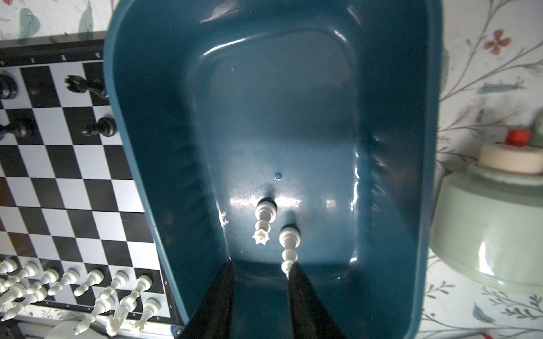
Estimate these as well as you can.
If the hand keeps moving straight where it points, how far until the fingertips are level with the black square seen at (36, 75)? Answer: Projected onto the approach axis, the distance from the fingertips to the black square seen at (36, 75) comes to 5 inches.
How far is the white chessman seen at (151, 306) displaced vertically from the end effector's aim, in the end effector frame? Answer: Viewed through the wrist-mounted camera, the white chessman seen at (151, 306) is displaced vertically from the gripper's boresight by 6 inches down.
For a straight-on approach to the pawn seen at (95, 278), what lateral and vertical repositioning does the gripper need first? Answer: Pointing the fingers straight at the pawn seen at (95, 278) calls for a shift of 7 inches left and 4 inches down.
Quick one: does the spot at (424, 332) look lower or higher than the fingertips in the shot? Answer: The spot at (424, 332) is lower in the shot.
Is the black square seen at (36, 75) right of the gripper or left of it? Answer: Aligning the TCP with the black square seen at (36, 75) requires a shift to the left.
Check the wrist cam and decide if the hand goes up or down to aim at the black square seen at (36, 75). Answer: Pointing the TCP at the black square seen at (36, 75) means moving it in the image up.
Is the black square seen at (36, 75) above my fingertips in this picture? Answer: Yes.
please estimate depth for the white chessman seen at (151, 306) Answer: The picture puts the white chessman seen at (151, 306) at a depth of 8 inches.
